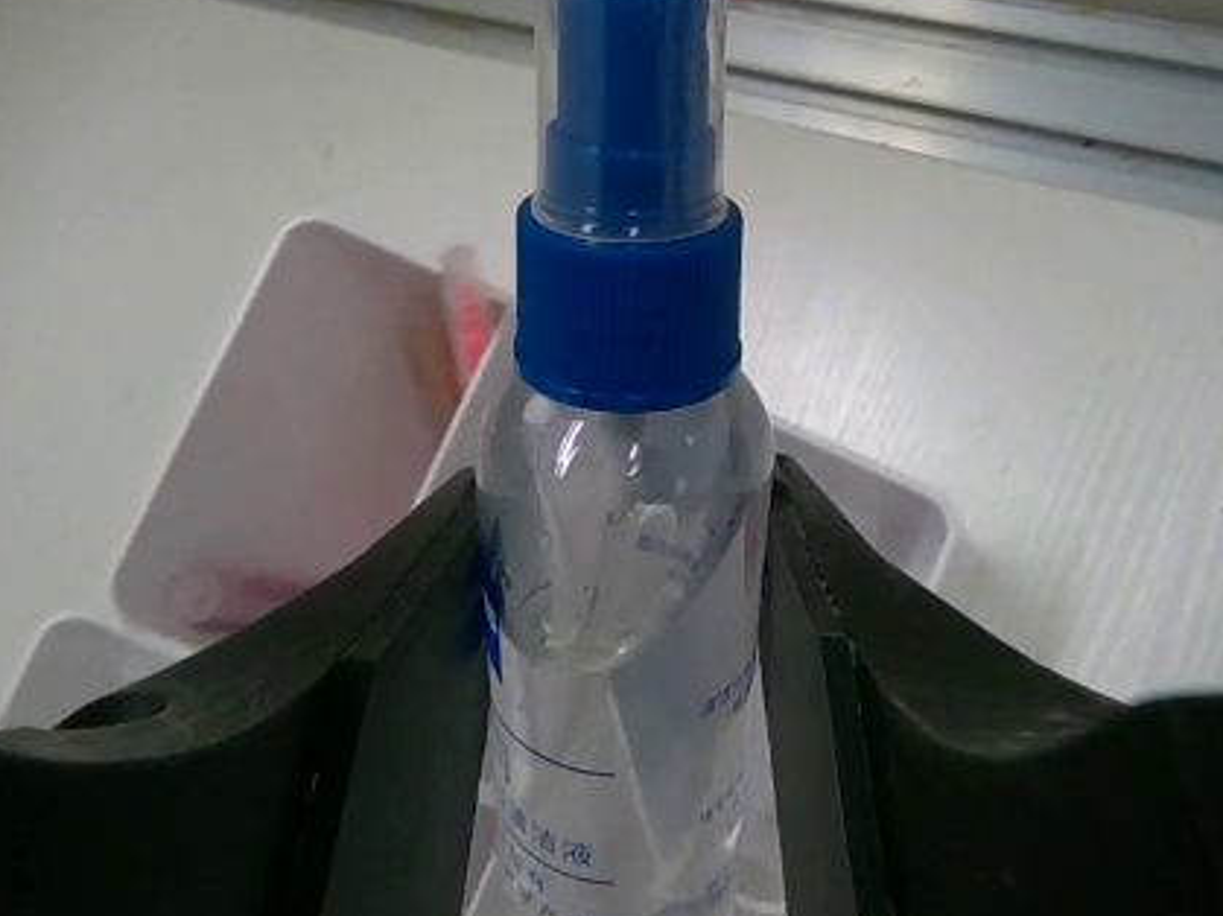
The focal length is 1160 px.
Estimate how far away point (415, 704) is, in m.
0.094
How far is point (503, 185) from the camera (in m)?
0.402
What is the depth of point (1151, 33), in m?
0.357
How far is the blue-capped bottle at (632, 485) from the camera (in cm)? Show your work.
True size ≈ 3.1 cm
Endpoints: (479, 473), (767, 496)
Apparent size = √((767 - 479)² + (496 - 473)²) = 289 px
Distance from the camera = focal length · true size / apparent size = 1160 · 3.1 / 289 = 12.4 cm
